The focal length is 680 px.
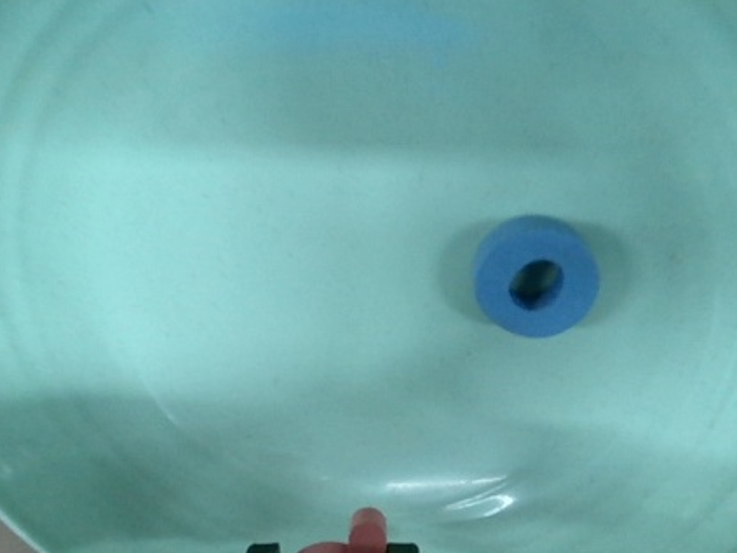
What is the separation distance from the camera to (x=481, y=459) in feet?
0.529

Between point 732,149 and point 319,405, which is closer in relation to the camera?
point 732,149

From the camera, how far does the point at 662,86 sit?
11.5 cm

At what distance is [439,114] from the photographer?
5.00 inches

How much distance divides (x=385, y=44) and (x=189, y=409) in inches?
3.81

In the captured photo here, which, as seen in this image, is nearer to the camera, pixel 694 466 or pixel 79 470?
pixel 694 466

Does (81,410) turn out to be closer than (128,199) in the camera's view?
No

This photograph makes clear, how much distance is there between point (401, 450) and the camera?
0.164m

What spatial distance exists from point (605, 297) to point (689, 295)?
0.016 metres

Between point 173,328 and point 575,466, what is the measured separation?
100 millimetres

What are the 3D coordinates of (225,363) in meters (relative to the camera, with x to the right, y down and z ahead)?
(-0.034, 0.021, 0.158)

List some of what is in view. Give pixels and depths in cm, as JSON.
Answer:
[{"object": "pink-red loop-and-stem letter", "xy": [361, 541], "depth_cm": 14.0}, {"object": "green plate", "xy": [161, 250], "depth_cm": 14.6}]

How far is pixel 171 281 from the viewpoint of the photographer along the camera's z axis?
149 millimetres

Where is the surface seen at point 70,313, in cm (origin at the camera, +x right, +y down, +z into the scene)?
(-6.8, 0.8, 15.3)

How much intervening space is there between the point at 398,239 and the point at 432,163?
0.018 m

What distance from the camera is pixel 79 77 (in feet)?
0.423

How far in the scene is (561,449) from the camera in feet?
0.512

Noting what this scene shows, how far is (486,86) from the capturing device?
124mm
